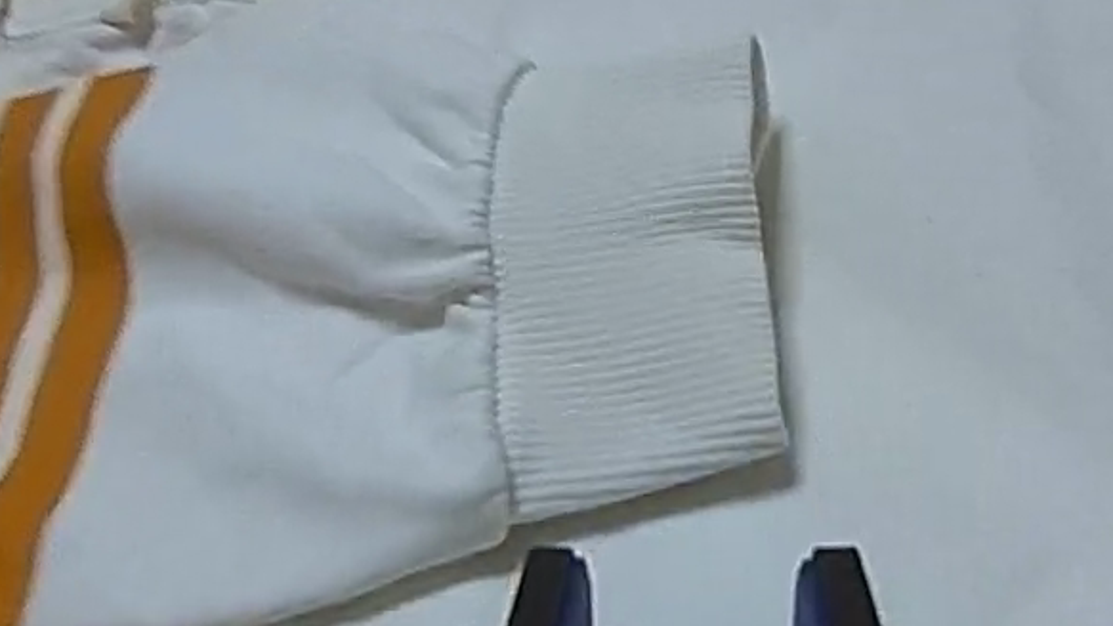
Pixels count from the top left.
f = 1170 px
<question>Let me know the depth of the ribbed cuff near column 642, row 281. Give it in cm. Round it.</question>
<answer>about 19 centimeters</answer>
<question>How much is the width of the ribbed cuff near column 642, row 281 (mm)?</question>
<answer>about 46 millimeters</answer>
